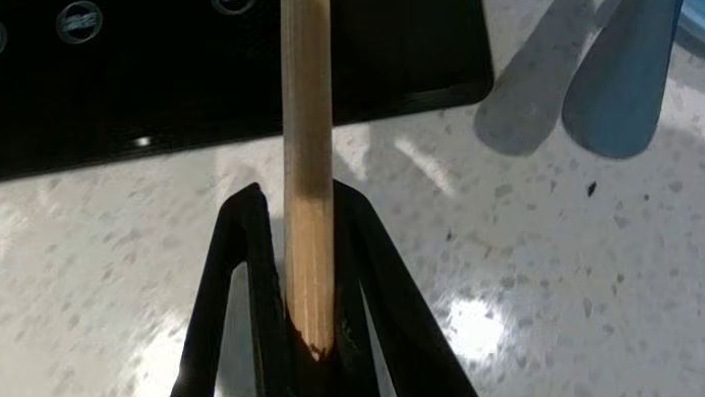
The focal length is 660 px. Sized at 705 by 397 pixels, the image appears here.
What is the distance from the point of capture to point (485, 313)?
0.647 ft

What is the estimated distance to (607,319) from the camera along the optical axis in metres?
0.199

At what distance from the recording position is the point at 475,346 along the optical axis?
197 mm

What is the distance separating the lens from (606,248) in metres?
0.200

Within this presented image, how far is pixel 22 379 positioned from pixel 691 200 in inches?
7.98

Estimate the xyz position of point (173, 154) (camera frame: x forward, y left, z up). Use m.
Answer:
(0.196, 0.055, 0.014)

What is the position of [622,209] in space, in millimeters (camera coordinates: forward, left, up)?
(202, -74, -3)

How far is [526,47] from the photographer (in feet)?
0.676

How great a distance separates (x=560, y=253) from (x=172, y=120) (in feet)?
0.391

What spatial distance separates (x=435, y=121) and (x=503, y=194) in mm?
29

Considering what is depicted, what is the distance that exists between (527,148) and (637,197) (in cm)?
3.3

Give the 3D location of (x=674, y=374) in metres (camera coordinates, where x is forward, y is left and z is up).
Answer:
(0.197, -0.088, -0.049)

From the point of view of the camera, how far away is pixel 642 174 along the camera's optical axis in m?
0.202

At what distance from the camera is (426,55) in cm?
20.0

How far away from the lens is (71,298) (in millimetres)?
190

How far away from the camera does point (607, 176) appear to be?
202mm

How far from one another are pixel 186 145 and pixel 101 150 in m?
0.026

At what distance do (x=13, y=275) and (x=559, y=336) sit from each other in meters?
0.164
